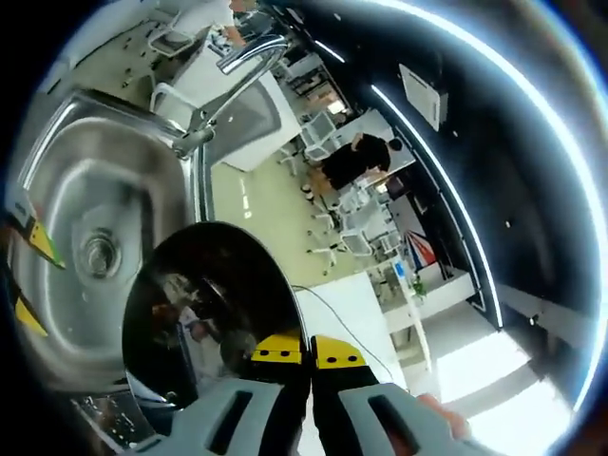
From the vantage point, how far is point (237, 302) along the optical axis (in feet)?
0.52

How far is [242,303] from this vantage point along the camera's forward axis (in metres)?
0.16

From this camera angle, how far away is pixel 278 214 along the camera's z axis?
2243 millimetres

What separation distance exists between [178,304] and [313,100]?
5.68 m

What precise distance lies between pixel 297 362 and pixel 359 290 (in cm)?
100.1

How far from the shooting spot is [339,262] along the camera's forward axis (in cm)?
302.0

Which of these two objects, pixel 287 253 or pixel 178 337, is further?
pixel 287 253

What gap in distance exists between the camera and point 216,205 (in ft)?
4.86

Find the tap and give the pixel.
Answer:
(251, 51)

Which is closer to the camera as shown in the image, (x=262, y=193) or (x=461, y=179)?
(x=262, y=193)

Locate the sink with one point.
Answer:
(57, 190)

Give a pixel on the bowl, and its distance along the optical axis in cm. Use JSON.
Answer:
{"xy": [214, 313], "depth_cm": 16.0}

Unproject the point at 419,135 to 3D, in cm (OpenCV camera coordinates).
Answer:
(199.7, -185.1, 306.4)

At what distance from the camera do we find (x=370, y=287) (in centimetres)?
121.2

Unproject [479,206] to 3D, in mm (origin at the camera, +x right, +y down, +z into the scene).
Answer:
(2723, -449, 2440)

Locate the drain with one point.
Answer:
(98, 255)

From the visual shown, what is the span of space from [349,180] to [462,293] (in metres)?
3.55

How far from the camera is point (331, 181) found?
9.578ft

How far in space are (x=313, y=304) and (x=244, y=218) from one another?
1334 mm

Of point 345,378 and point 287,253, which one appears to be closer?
point 345,378

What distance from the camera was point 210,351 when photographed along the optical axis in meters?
0.15
